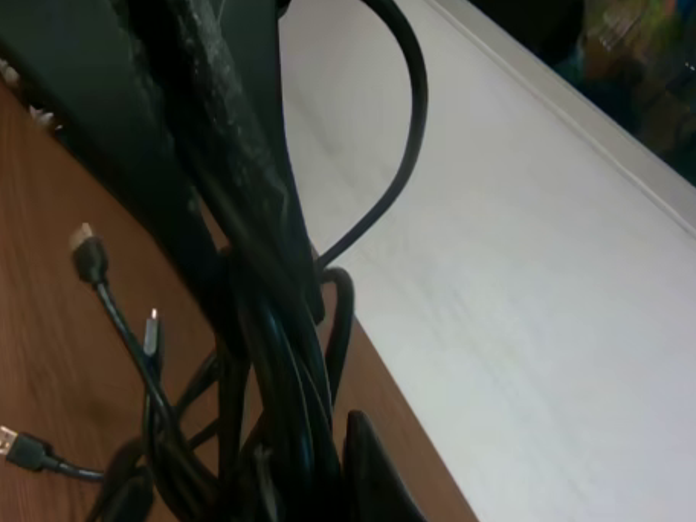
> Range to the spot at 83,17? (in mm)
64 millimetres or so.
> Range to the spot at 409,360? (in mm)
655 millimetres or so.
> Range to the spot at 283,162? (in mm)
85 millimetres or so.
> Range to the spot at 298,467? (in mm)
73 millimetres or so.
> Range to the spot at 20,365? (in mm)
391 millimetres or so.
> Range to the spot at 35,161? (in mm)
557 millimetres or so.
